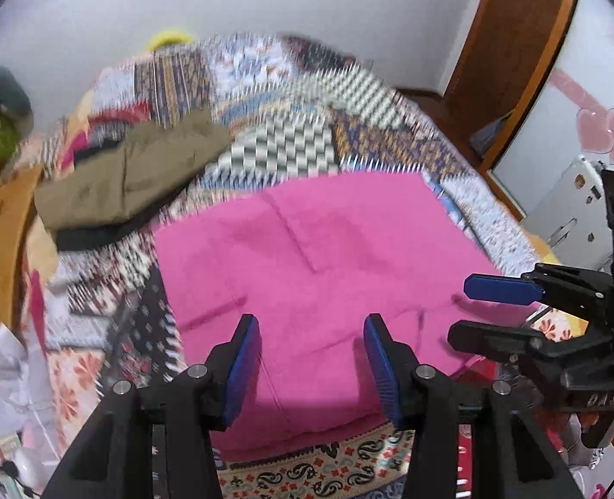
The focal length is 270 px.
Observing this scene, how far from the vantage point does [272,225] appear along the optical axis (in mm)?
197

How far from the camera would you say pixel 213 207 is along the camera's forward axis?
0.21 m

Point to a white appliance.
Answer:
(570, 204)

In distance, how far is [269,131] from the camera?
313 mm

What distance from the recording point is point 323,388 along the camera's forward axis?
12.2 centimetres

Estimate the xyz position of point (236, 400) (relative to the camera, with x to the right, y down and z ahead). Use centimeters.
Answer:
(-2.3, 4.9, 7.5)

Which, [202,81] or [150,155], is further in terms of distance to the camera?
[202,81]

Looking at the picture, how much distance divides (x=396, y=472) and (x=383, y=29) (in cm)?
203.1

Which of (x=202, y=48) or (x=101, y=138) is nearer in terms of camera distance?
(x=101, y=138)

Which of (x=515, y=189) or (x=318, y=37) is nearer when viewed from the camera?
(x=515, y=189)

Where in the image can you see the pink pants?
[332,256]

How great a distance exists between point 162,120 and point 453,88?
2297 millimetres

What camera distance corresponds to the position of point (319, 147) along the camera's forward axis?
0.35 m

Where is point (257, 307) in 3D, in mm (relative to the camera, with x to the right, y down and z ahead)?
(-30, 35, 155)

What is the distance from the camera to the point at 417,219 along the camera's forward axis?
256mm

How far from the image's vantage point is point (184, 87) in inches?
19.17

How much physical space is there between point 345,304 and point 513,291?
117 millimetres

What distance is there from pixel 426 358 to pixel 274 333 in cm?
8.9

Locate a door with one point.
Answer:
(505, 62)

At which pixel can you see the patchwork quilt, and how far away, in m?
[293,144], 0.334 m

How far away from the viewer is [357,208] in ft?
0.77
